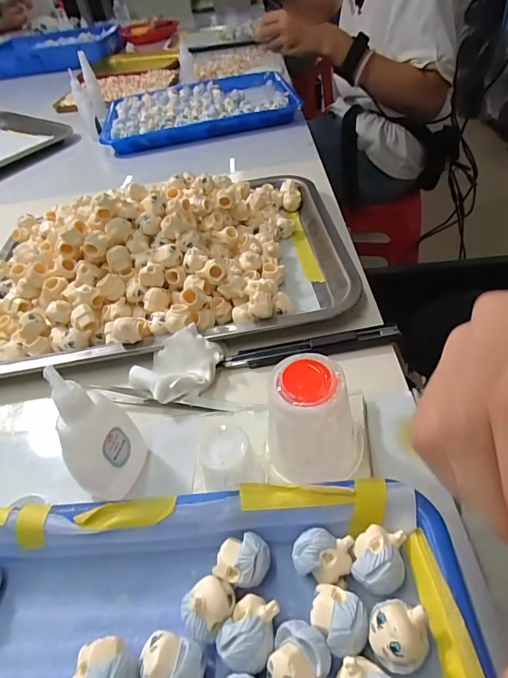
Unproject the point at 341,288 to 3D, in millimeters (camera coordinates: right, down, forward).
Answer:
(75, -43, 362)

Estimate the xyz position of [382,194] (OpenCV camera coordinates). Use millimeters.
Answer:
(297, -335, 968)

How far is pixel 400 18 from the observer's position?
2.306 feet

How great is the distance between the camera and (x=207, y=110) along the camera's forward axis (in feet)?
2.208

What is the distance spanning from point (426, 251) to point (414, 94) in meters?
0.397

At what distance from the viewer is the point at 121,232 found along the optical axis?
359 millimetres

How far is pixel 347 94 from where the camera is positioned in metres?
0.880

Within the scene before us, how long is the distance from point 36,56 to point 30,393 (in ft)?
3.718

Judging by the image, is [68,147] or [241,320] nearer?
[241,320]

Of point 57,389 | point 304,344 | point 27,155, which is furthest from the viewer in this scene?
point 27,155

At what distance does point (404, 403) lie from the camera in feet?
0.931

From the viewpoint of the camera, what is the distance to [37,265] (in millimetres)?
368

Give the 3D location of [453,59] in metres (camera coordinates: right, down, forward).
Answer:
(0.351, -0.490, 0.722)

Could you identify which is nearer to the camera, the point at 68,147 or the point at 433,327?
the point at 433,327

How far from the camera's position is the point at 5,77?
43.41 inches

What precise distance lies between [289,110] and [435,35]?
1.028ft

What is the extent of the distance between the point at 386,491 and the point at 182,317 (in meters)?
0.187

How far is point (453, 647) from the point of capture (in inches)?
6.69

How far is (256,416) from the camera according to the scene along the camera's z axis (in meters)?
0.281

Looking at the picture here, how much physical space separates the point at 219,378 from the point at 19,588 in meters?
0.167

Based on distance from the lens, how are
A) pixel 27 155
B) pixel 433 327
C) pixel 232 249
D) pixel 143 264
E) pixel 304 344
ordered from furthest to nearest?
pixel 27 155
pixel 433 327
pixel 232 249
pixel 143 264
pixel 304 344

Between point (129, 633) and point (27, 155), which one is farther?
point (27, 155)

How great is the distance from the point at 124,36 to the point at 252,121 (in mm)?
854
